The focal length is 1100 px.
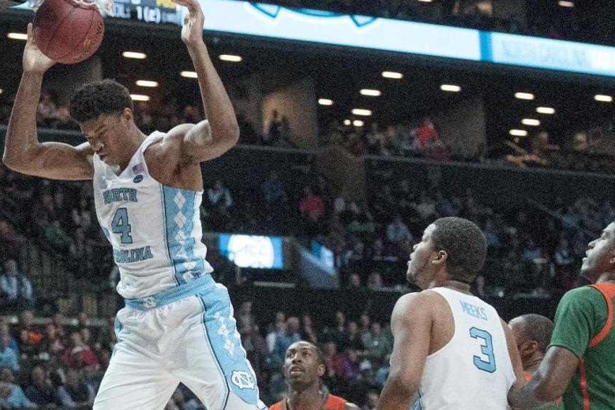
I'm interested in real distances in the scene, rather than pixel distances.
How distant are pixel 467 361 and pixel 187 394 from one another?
33.9 ft

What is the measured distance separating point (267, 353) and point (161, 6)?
29.5 feet

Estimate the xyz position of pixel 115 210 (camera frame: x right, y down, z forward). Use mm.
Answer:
(-963, 29, 5551)

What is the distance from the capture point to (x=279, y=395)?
15.3m

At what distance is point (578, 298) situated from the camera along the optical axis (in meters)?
4.86

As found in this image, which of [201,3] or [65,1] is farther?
[201,3]

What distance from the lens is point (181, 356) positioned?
541 cm

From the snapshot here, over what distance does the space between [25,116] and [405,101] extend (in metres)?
26.6

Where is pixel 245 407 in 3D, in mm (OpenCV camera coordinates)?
(-294, 963, 5248)

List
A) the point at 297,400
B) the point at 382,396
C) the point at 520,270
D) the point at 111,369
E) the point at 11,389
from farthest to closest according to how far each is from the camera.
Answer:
the point at 520,270 → the point at 11,389 → the point at 297,400 → the point at 111,369 → the point at 382,396

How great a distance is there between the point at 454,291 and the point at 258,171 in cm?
2065

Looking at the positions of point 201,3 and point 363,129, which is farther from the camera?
point 363,129

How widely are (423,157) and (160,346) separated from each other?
22.4 meters

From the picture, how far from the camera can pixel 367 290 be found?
19824 millimetres

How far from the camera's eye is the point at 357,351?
696 inches

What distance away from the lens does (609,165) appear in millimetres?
30598

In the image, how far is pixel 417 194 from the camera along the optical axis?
2638 cm

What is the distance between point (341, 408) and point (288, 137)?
18.9 metres

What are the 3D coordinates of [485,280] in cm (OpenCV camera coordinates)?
(357, 153, 2212)

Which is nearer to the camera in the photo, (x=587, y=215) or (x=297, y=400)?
(x=297, y=400)

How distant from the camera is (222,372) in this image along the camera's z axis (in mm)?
5293

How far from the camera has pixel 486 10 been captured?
32.2 metres

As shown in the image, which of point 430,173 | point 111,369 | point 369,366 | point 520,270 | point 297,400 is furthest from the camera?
point 430,173
